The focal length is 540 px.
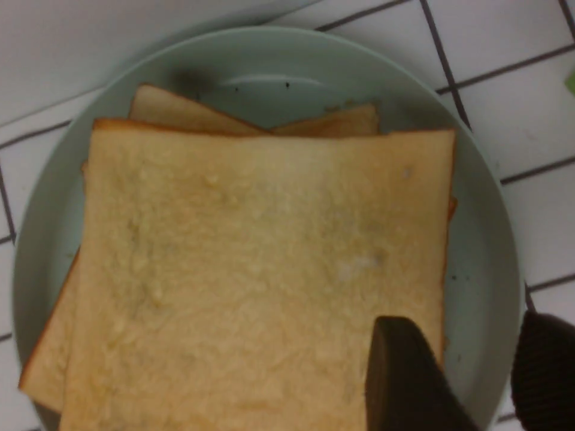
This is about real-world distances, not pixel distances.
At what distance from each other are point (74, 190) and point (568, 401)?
0.195 m

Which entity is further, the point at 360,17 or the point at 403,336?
the point at 360,17

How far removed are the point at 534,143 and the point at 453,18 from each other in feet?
0.201

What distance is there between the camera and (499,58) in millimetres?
226

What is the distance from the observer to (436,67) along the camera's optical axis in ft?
0.748

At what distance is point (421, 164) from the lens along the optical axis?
190mm

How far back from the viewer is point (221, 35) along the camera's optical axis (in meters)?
0.219

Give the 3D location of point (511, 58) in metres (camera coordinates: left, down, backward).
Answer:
(-0.090, -0.063, -0.225)

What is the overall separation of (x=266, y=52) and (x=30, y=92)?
0.103m

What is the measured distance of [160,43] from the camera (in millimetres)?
227

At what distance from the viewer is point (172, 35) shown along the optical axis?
0.735 feet

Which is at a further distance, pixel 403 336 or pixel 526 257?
pixel 526 257

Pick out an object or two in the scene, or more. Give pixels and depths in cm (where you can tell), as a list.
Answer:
- green plate (47, 240): 22.3 cm
- toast (251, 270)

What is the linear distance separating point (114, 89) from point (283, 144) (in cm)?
7.8

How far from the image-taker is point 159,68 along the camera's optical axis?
0.738 ft

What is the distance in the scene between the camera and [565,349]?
104 mm

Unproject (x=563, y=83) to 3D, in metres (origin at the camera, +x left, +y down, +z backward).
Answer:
(-0.108, -0.052, -0.221)
